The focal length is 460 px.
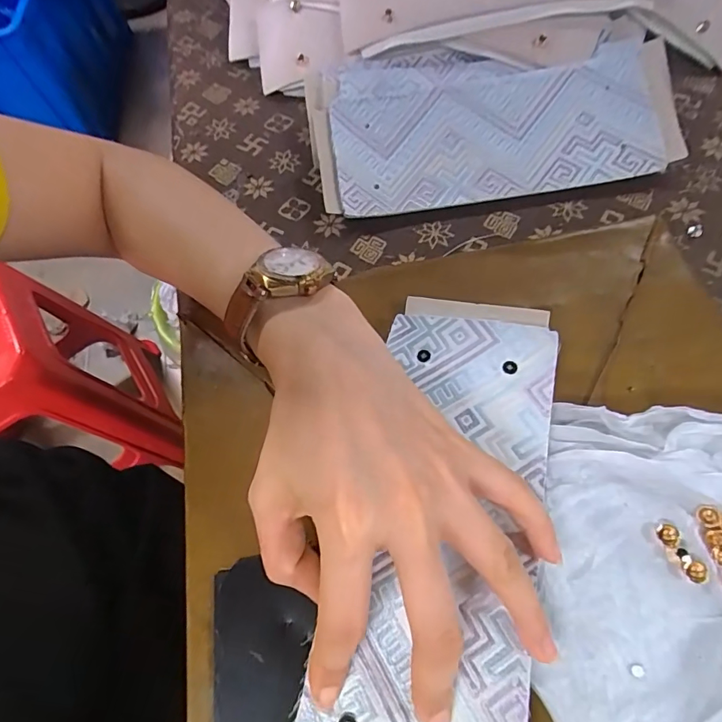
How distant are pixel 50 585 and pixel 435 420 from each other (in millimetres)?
316

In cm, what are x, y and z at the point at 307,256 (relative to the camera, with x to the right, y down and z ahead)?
(-2.5, -5.0, 21.9)

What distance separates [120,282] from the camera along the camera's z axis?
53.18 inches

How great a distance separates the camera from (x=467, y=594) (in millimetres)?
205

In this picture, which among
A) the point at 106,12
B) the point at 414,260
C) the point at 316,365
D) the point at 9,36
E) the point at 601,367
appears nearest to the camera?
the point at 316,365

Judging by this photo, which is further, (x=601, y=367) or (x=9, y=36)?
(x=9, y=36)

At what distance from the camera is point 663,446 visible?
0.694 ft

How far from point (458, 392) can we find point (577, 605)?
0.111 m

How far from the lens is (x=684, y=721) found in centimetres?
18.4

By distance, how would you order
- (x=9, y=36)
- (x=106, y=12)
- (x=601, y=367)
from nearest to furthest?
(x=601, y=367) → (x=9, y=36) → (x=106, y=12)

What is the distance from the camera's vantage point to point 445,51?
354 millimetres

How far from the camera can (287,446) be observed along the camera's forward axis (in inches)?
7.42

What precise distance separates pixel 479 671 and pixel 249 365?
19.2 centimetres

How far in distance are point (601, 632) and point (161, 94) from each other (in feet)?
6.387

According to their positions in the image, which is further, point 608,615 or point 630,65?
point 630,65

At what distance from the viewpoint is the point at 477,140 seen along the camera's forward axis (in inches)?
13.05

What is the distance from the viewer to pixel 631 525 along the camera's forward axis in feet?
0.718

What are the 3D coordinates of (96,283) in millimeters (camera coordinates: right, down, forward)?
(-771, -226, 1343)

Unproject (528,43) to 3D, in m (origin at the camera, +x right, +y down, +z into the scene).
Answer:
(0.128, -0.243, 0.346)

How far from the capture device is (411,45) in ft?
1.152

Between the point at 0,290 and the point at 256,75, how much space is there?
58.6cm

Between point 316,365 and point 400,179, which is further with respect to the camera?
point 400,179
